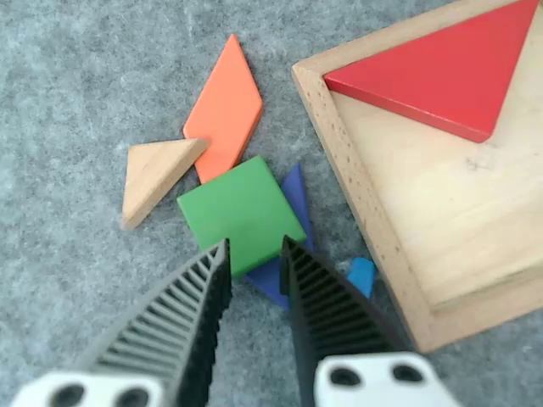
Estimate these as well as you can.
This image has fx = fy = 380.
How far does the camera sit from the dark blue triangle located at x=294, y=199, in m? 0.147
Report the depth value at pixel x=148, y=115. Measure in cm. 16.7
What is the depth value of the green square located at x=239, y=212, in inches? 5.4
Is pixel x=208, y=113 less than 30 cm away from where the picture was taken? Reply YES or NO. YES
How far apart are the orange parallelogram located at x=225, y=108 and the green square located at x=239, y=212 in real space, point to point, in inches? 1.9
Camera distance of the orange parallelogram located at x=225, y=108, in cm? 15.7
